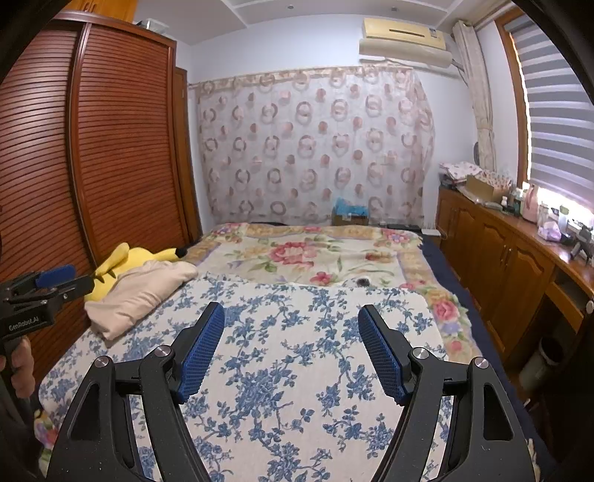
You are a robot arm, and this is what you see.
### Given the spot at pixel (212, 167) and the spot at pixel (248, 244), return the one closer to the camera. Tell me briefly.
The spot at pixel (248, 244) is nearer the lens.

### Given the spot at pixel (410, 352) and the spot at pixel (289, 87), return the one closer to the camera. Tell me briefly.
The spot at pixel (410, 352) is nearer the lens.

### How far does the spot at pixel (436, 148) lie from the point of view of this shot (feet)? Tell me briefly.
The spot at pixel (436, 148) sits about 5.5 feet away.

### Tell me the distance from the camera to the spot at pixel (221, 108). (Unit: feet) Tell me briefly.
I'd say 6.2 feet.

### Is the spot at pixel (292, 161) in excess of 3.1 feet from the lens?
yes

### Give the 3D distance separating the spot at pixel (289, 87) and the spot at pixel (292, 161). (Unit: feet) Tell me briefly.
roughly 2.4 feet

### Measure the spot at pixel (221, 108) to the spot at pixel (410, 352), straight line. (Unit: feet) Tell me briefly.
I'd say 7.9 feet.

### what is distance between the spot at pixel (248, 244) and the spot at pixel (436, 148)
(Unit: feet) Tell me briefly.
It's about 6.2 feet.

